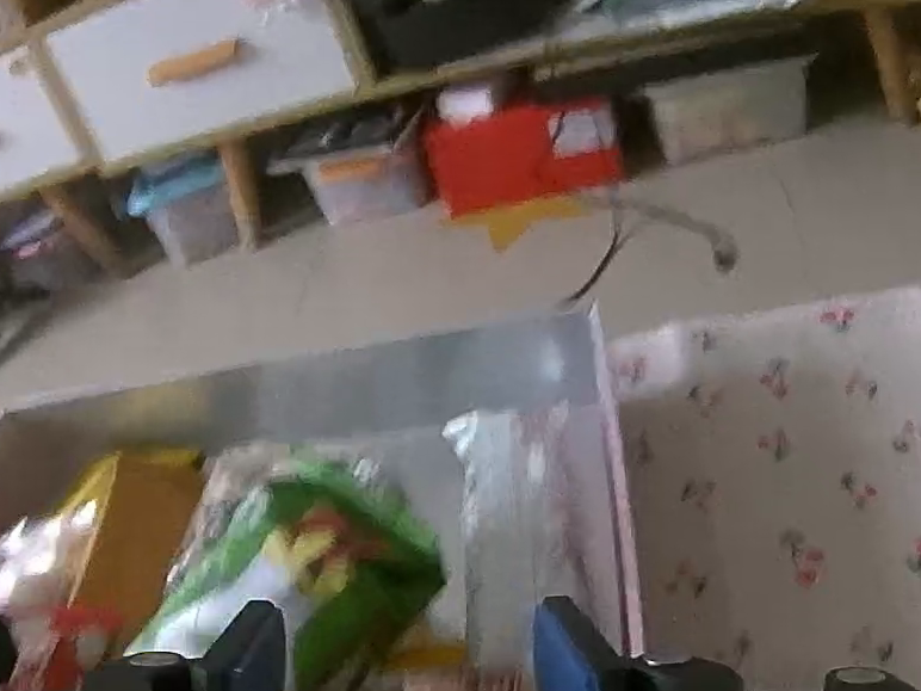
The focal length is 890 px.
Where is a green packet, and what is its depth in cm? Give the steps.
Pixel: (313, 543)
Opposite edges: (218, 539), (372, 665)
Size in the image = sqrt((372 - 218)^2 + (665 - 539)^2) = 199 px
Actual size: about 5.0 cm
Distance from the camera = focal length * actual size / size in the image = 890 * 5.0 / 199 = 22.4 cm
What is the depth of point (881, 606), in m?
0.226
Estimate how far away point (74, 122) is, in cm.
106.2
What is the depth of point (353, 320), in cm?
101.1
